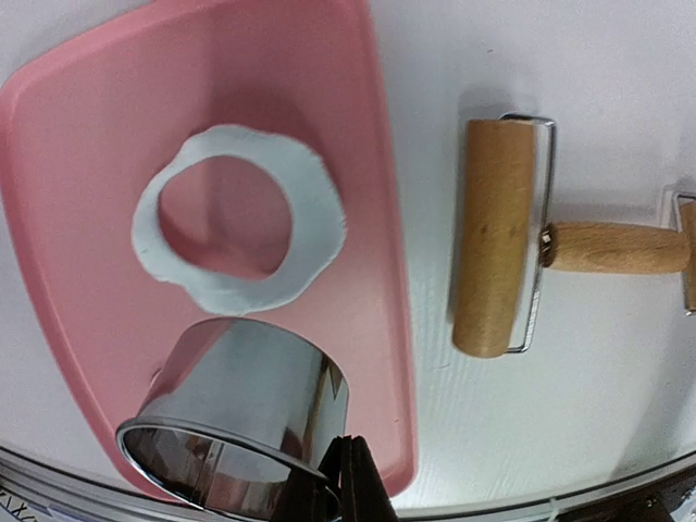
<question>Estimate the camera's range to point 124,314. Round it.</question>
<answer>19 cm</answer>
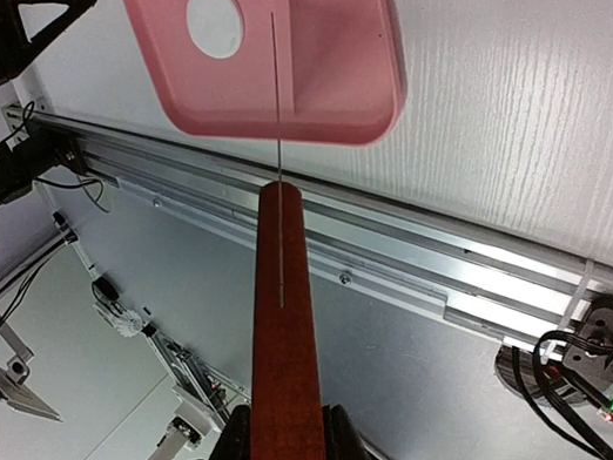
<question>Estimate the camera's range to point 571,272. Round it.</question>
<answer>21 cm</answer>
